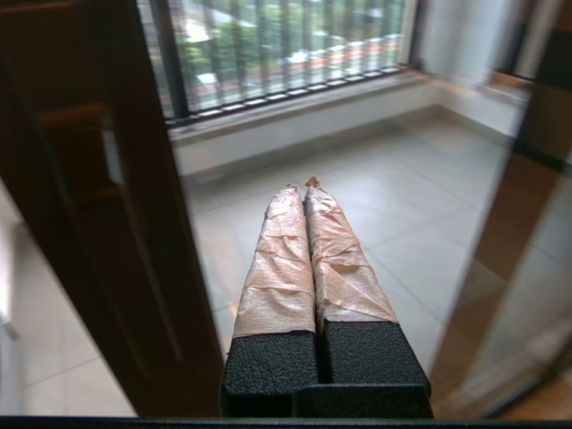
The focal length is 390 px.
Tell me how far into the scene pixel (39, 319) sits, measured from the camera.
141.1 cm
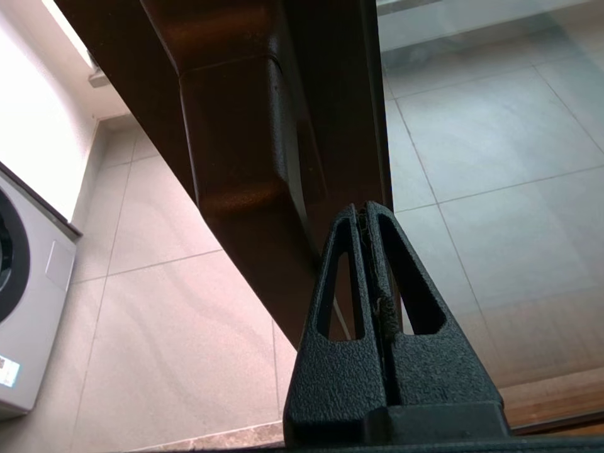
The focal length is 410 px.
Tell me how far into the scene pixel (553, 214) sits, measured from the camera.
132.4 cm
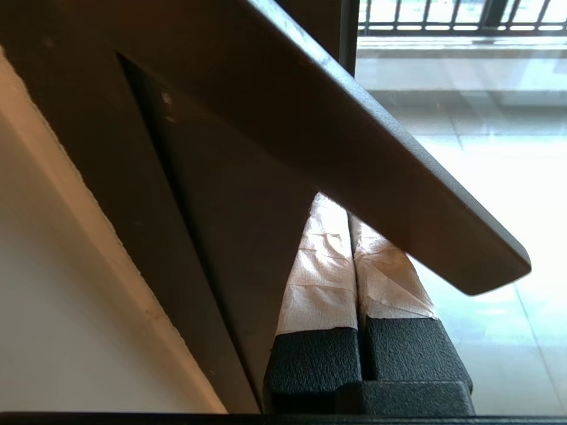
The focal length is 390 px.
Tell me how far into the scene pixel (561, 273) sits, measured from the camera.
128.6 cm
